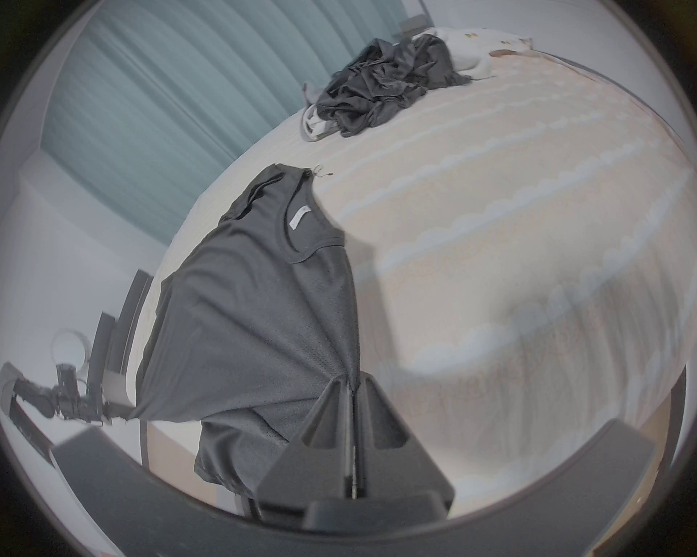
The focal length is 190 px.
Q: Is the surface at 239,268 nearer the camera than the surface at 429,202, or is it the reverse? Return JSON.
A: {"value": "surface at 429,202"}
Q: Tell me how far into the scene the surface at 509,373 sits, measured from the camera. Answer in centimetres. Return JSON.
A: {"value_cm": 7}
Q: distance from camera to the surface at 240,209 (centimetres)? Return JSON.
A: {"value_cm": 31}
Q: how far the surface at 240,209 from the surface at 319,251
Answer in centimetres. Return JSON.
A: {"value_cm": 25}
